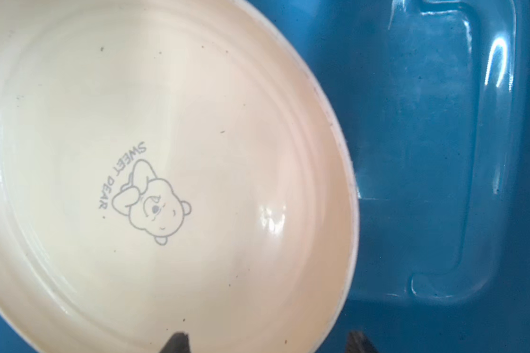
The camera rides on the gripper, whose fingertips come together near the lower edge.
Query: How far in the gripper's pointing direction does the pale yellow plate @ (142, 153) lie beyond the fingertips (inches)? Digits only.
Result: 3.4
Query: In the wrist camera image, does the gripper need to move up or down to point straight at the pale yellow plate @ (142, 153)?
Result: up
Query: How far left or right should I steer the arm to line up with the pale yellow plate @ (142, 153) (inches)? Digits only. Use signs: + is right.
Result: -2.4
